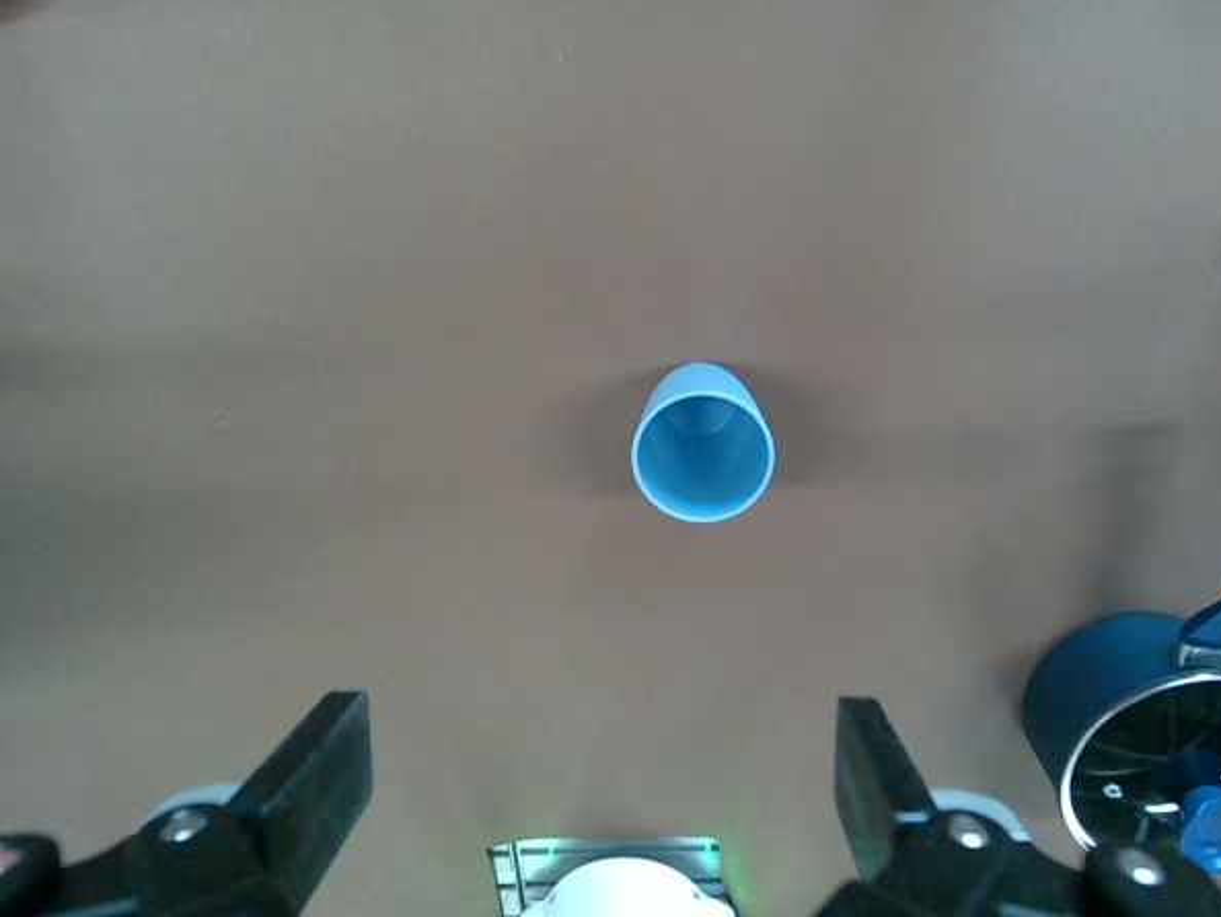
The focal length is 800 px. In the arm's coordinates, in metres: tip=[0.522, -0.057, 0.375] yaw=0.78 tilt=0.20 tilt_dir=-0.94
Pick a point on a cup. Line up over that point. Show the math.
Cup: pixel (701, 449)
Going straight down, the gripper lands at: (657, 337)
Gap right in the image: about 0.030 m
Gap up in the image: about -0.071 m
Image right, in the arm's axes = (cos(yaw), sin(yaw)) = (cos(0.78), sin(0.78)) = (0.711, 0.703)
Image up, in the arm's axes = (-sin(yaw), cos(yaw)) = (-0.703, 0.711)
Move = gap right * image right + gap up * image up = 0.030 * (0.711, 0.703) + (-0.071) * (-0.703, 0.711) = (0.071, -0.029) m
Target = tip + move = (0.522, -0.057) + (0.071, -0.029) = (0.593, -0.086) m
Distance to move = sqrt(0.071^2 + (-0.029)^2) = 0.077 m
Lined up before the move (within 0.02 m)? 0.077 >= 0.02, so no
